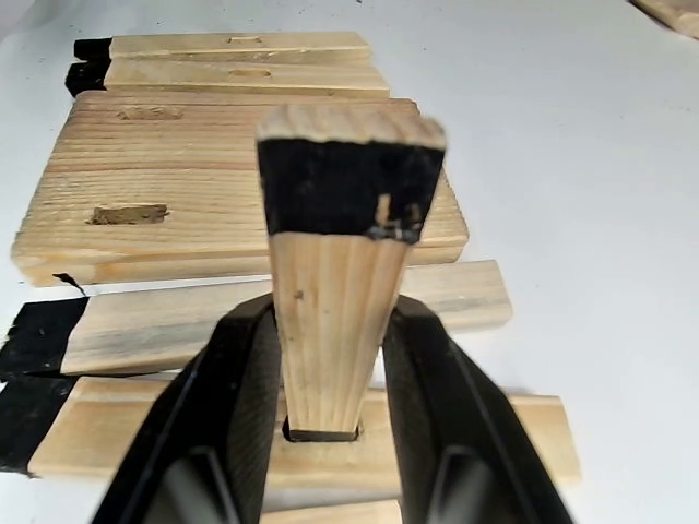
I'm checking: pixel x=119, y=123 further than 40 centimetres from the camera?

No.

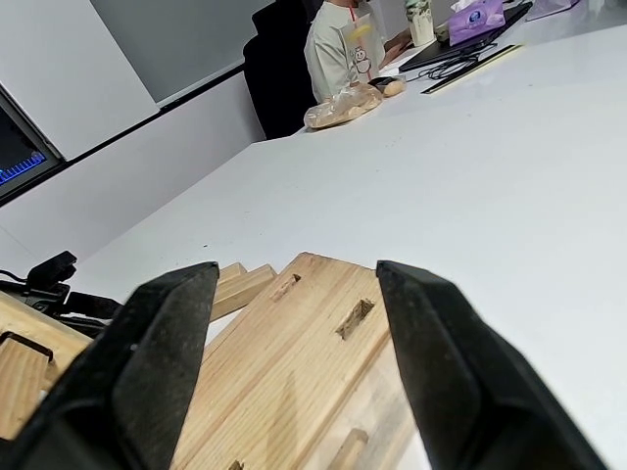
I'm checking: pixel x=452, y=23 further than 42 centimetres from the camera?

Yes.

